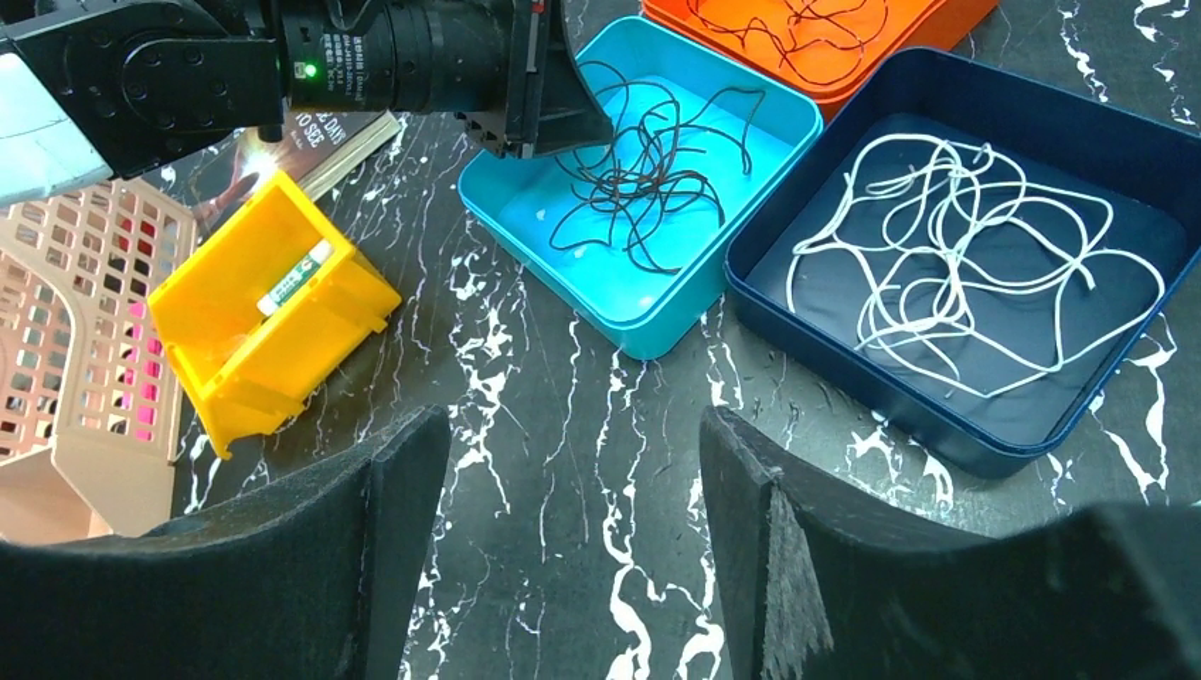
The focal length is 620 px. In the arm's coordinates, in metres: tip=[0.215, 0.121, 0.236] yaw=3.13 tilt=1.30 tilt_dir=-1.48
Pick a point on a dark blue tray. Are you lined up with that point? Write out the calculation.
Dark blue tray: at (1089, 149)
Spot straight below the gripper: (715, 528)
Gap right in the image ≈ 0.226 m
Gap up in the image ≈ 0.187 m
Image right, in the arm's axes = (cos(yaw), sin(yaw)) = (cos(3.13), sin(3.13)) = (-1.000, 0.012)
Image up, in the arm's axes = (-sin(yaw), cos(yaw)) = (-0.012, -1.000)
Move = gap right · image right + gap up · image up = 0.226 · (-1.000, 0.012) + 0.187 · (-0.012, -1.000) = (-0.228, -0.184) m
Goal = tip + move = (0.215, 0.121) + (-0.228, -0.184) = (-0.013, -0.063) m
Length of the move = √((-0.228)² + (-0.184)²) = 0.293 m
Lined up (within 0.02 m)? 0.293 ≥ 0.02, so no
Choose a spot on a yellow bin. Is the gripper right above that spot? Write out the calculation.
Yellow bin: at (252, 360)
Spot straight below the gripper: (715, 528)
Gap right in the image ≈ -0.287 m
Gap up in the image ≈ 0.112 m
Image right, in the arm's axes = (cos(yaw), sin(yaw)) = (cos(3.13), sin(3.13)) = (-1.000, 0.012)
Image up, in the arm's axes = (-sin(yaw), cos(yaw)) = (-0.012, -1.000)
Move = gap right · image right + gap up · image up = -0.287 · (-1.000, 0.012) + 0.112 · (-0.012, -1.000) = (0.286, -0.115) m
Goal = tip + move = (0.215, 0.121) + (0.286, -0.115) = (0.501, 0.006) m
Length of the move = √(0.286² + (-0.115)²) = 0.308 m
Lined up (within 0.02 m)? 0.308 ≥ 0.02, so no
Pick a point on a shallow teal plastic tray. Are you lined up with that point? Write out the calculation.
Shallow teal plastic tray: at (660, 301)
Spot straight below the gripper: (715, 528)
Gap right in the image ≈ -0.013 m
Gap up in the image ≈ 0.119 m
Image right, in the arm's axes = (cos(yaw), sin(yaw)) = (cos(3.13), sin(3.13)) = (-1.000, 0.012)
Image up, in the arm's axes = (-sin(yaw), cos(yaw)) = (-0.012, -1.000)
Move = gap right · image right + gap up · image up = -0.013 · (-1.000, 0.012) + 0.119 · (-0.012, -1.000) = (0.012, -0.119) m
Goal = tip + move = (0.215, 0.121) + (0.012, -0.119) = (0.227, 0.002) m
Length of the move = √(0.012² + (-0.119)²) = 0.120 m
Lined up (within 0.02 m)? 0.120 ≥ 0.02, so no
